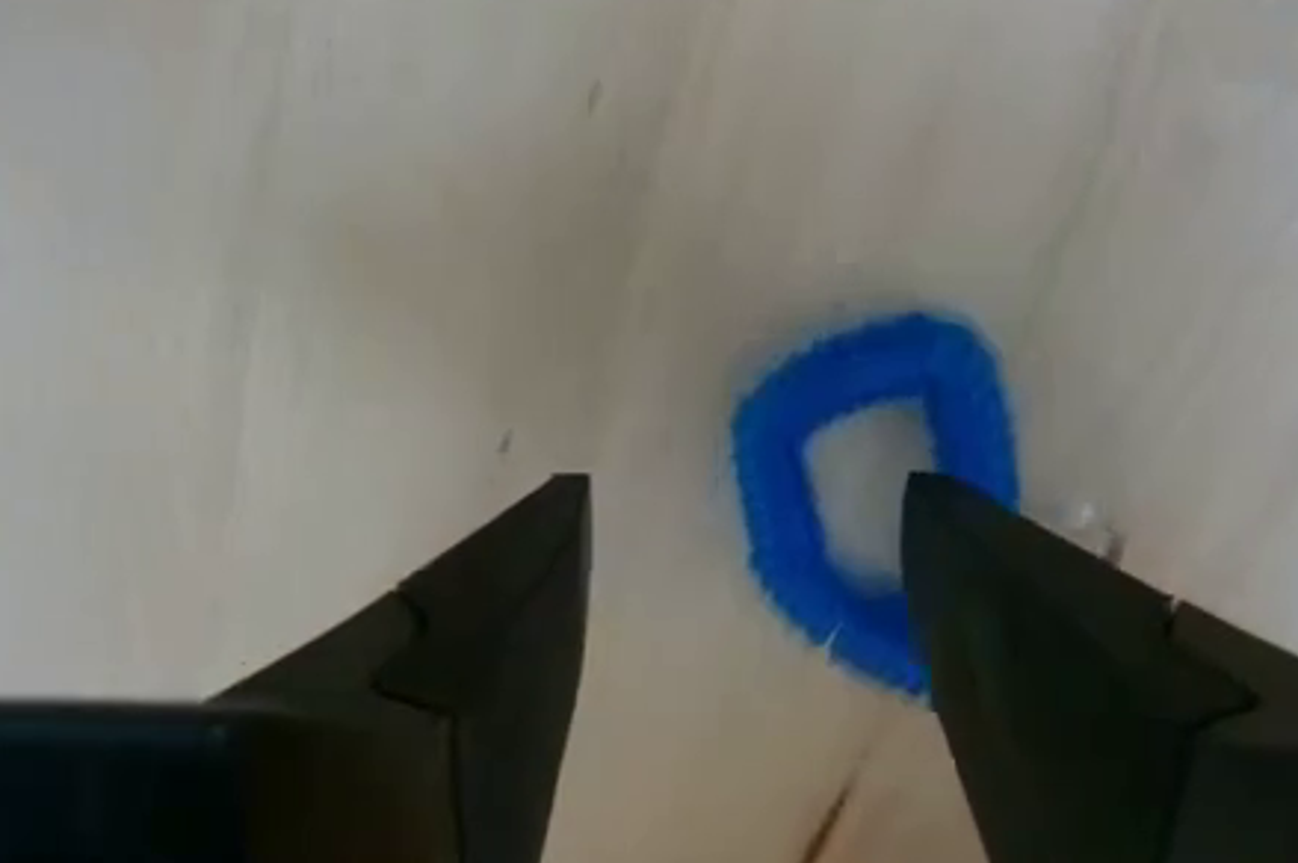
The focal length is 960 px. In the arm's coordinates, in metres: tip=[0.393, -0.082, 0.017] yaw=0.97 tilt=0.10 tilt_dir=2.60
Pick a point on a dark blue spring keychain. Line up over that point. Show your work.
Dark blue spring keychain: at (915, 356)
Going straight down, the gripper lands at: (707, 457)
Gap right in the picture ≈ 0.025 m
Gap up in the picture ≈ 0.016 m
Picture right, in the arm's axes = (cos(yaw), sin(yaw)) = (cos(0.97), sin(0.97)) = (0.565, 0.825)
Picture up, in the arm's axes = (-sin(yaw), cos(yaw)) = (-0.825, 0.565)
Move = gap right × picture right + gap up × picture up = 0.025 × (0.565, 0.825) + 0.016 × (-0.825, 0.565) = (0.001, 0.030) m
Target = tip + move = (0.393, -0.082) + (0.001, 0.030) = (0.394, -0.052) m
Length of the move = √(0.001² + 0.030²) = 0.030 m
Lined up already (within 0.02 m)? 0.030 ≥ 0.02, so no
